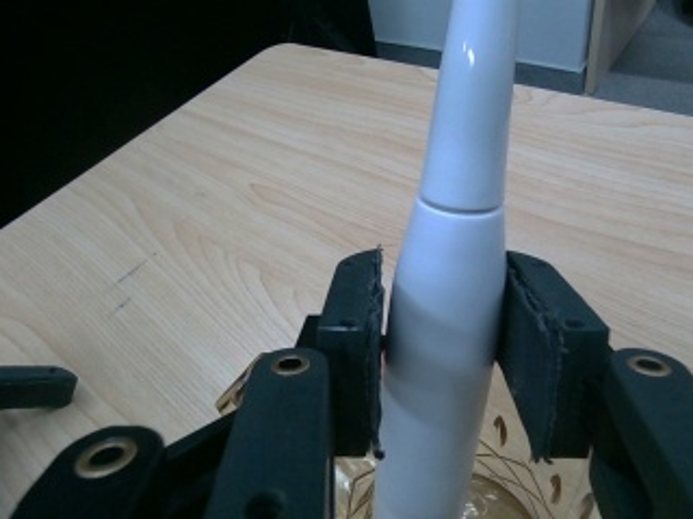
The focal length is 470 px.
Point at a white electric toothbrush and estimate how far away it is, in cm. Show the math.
Pixel: (449, 277)
Edge pixels: (401, 253), (504, 266)
Span in the image = √((504 − 401)² + (266 − 253)²) = 104 px
Physical span ≈ 2.0 cm
Distance = focal length × physical span ÷ span in the image = 470 × 2.0 ÷ 104 = 9.0 cm
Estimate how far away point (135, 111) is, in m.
1.108
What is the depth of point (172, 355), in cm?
25.0
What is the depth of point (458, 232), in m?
0.083
